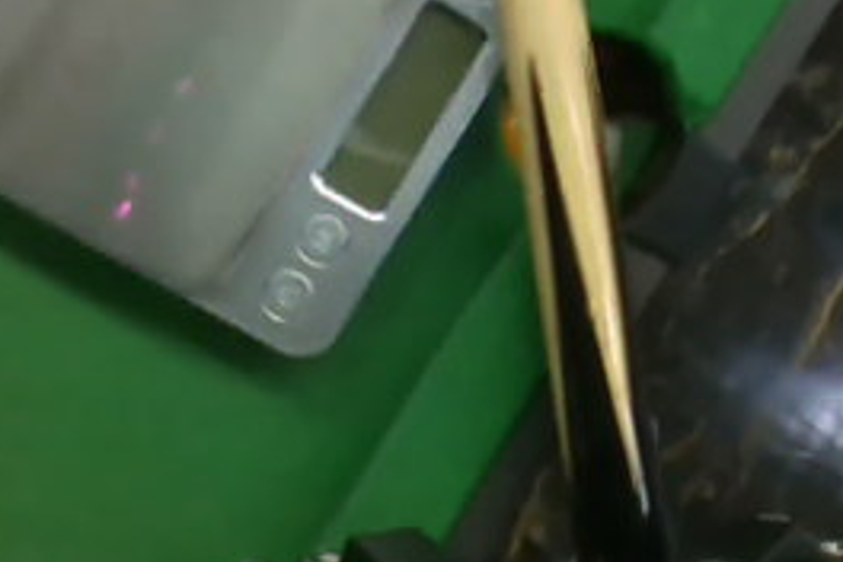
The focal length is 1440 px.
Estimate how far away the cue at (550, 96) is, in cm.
26.5
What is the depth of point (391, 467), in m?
0.273
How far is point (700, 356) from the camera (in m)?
0.347
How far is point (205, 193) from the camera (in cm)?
27.2
